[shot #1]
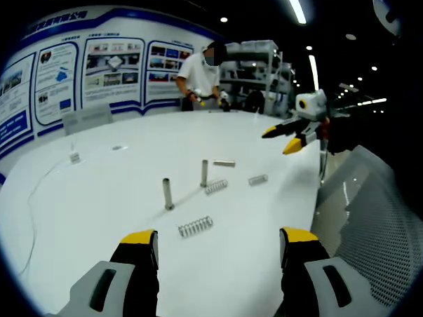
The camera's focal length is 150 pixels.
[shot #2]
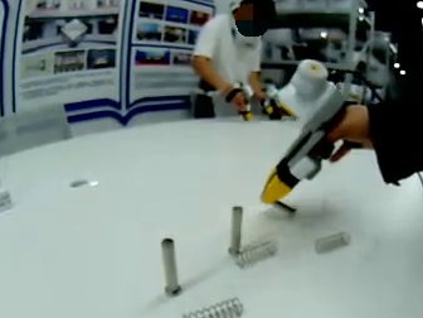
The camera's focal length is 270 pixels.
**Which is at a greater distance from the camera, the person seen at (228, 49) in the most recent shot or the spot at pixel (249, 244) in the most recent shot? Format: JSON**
{"answer": "person seen at (228, 49) in the most recent shot"}

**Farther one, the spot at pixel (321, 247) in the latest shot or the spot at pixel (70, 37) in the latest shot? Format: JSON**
{"answer": "spot at pixel (70, 37) in the latest shot"}

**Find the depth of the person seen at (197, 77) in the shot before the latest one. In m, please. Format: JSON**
{"answer_m": 1.338}

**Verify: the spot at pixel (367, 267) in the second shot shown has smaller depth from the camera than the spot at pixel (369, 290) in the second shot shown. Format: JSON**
{"answer": false}

